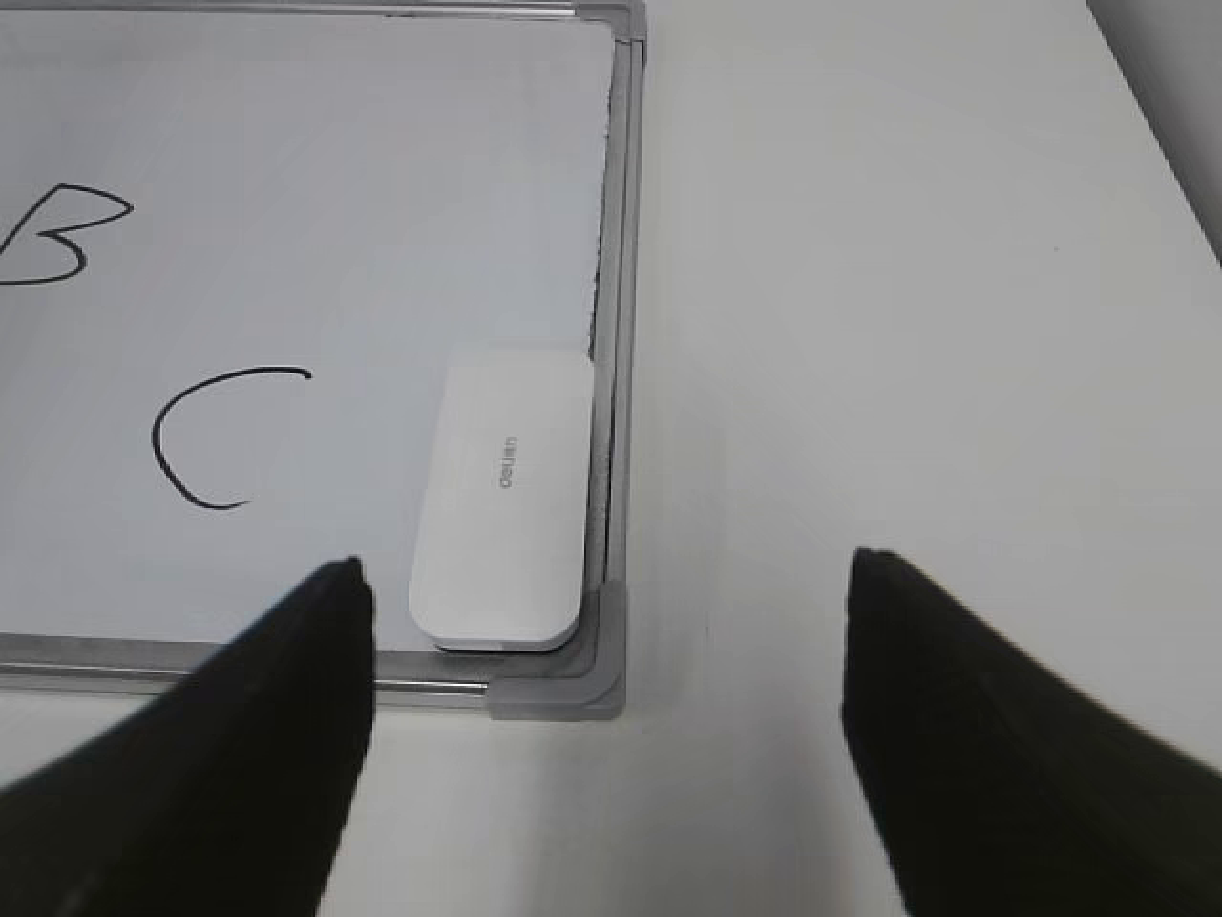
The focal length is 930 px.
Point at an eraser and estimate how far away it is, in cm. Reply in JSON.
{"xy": [505, 497], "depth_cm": 36.9}
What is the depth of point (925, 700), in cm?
9.7
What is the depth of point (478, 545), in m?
0.355
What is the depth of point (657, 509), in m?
0.378
